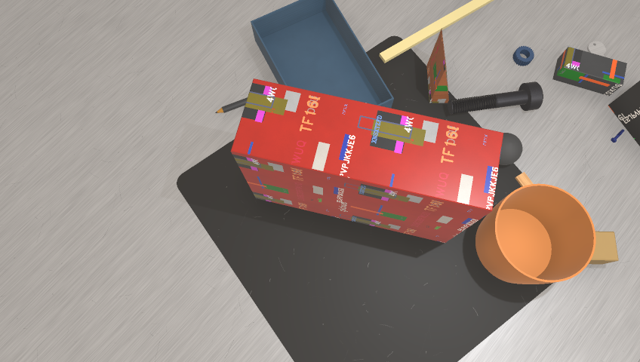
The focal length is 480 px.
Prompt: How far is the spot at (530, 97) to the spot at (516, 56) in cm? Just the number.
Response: 7.9

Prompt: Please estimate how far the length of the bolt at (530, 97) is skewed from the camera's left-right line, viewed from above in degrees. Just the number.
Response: 8

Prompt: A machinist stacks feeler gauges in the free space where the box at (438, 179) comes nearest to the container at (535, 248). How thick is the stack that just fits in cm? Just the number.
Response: 3.1

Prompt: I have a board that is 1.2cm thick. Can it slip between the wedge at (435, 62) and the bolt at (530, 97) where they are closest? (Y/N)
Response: N

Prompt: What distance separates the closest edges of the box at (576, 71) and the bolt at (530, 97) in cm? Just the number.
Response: 4.1

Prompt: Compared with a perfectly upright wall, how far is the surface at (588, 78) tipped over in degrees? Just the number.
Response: 1

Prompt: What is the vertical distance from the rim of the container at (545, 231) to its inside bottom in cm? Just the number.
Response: 9.0

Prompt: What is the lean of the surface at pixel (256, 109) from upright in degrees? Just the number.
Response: 90

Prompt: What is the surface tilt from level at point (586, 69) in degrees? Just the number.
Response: 1

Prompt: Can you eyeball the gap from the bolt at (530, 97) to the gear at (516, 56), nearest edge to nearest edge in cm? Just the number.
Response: 3.8

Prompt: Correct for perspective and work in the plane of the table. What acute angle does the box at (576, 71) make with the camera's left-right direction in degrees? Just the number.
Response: 19

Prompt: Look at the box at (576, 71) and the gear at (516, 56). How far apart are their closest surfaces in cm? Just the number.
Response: 3.5

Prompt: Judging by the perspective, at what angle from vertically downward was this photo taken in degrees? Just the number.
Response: 17

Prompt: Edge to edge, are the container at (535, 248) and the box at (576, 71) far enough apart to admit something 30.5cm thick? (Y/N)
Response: N

